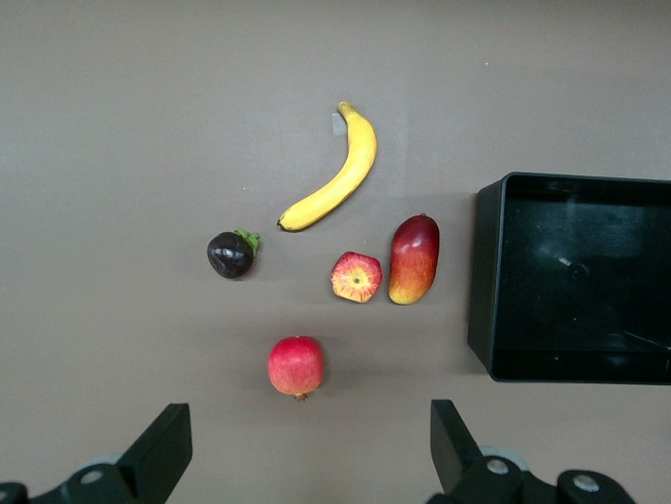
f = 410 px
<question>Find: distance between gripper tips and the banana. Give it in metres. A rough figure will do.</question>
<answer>0.39 m</answer>
